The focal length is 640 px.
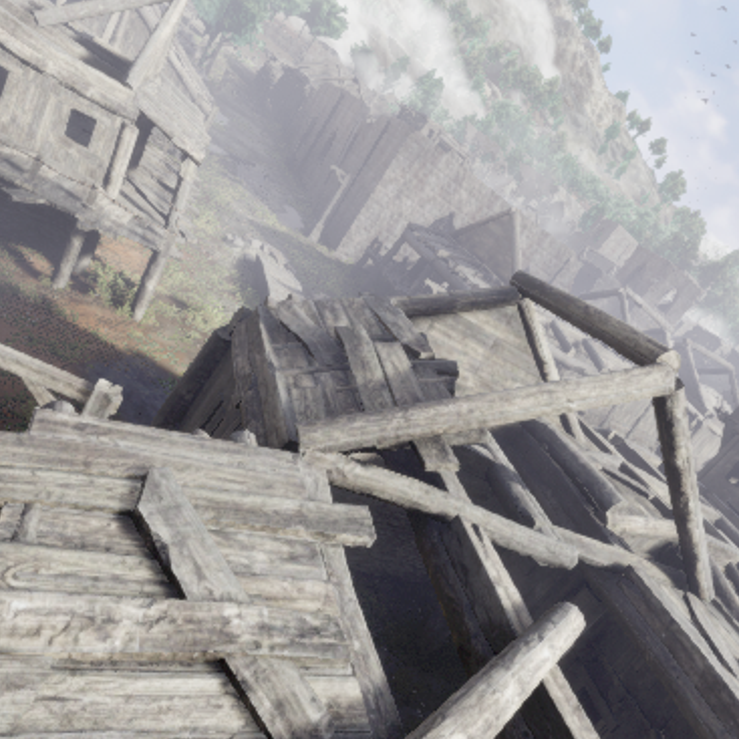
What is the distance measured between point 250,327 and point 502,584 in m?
6.04

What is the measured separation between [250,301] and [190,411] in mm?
16406

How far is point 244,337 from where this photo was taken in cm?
1096

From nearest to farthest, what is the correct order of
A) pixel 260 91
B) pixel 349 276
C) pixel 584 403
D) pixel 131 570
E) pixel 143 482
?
pixel 131 570 → pixel 143 482 → pixel 584 403 → pixel 349 276 → pixel 260 91

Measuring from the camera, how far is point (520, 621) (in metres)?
6.86

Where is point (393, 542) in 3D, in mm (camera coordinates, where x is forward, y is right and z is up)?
(15482, 627, -4300)

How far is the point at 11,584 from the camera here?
14.4ft

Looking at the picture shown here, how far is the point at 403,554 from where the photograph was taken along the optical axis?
621 inches

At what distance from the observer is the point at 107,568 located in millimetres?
4827

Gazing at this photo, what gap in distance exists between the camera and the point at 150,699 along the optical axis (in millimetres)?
4015

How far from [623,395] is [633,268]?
6627 cm

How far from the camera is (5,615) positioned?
13.6 feet

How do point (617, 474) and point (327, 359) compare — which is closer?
point (327, 359)

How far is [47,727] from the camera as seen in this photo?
3.65m

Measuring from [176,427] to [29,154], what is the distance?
486 inches

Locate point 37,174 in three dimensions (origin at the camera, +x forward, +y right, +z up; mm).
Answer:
(18792, -8908, 5161)

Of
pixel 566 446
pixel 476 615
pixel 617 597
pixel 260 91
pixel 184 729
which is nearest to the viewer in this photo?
pixel 184 729

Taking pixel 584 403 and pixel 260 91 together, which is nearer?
pixel 584 403

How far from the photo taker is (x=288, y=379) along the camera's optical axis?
9.24 meters

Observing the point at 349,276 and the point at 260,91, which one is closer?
the point at 349,276

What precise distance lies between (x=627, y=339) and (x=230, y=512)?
6.47 metres

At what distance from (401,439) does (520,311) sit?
6.31 metres

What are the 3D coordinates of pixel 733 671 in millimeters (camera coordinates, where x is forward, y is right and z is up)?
(8932, 5501, -4556)
